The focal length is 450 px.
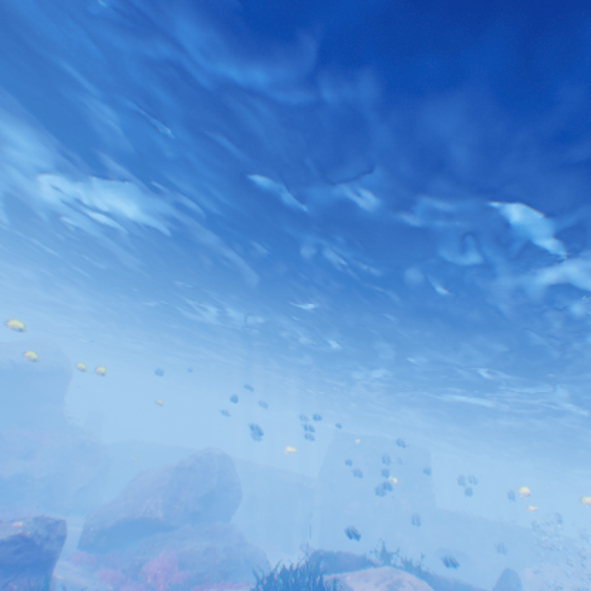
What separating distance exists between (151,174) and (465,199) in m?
8.67

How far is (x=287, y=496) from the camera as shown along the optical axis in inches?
1439

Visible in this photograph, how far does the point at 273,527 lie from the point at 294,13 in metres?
36.6

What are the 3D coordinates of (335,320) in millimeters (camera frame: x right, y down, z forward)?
(1890, 1188, 20502)

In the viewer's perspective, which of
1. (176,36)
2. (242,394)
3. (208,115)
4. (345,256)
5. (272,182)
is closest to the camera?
(176,36)

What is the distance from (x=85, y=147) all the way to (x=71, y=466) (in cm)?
2380

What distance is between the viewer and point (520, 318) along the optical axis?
50.2 ft

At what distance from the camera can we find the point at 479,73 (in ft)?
25.4

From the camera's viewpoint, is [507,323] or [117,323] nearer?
[507,323]

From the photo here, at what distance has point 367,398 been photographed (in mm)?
34791

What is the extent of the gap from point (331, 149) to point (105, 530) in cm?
1880

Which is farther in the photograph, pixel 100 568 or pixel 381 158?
pixel 100 568

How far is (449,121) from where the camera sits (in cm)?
880

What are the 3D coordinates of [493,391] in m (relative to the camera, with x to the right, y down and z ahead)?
(10.86, 5.27, 23.92)

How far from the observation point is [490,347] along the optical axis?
18341mm

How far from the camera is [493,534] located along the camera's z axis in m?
33.8

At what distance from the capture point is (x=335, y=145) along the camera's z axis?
33.8ft

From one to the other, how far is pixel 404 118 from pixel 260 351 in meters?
22.5

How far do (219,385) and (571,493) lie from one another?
160 feet

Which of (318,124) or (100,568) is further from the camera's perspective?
(100,568)

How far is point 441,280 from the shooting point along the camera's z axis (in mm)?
14438

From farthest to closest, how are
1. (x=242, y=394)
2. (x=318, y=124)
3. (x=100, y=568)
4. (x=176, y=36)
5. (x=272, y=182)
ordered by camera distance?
1. (x=242, y=394)
2. (x=100, y=568)
3. (x=272, y=182)
4. (x=318, y=124)
5. (x=176, y=36)

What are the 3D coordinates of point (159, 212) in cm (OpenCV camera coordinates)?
(-445, -269, 1566)
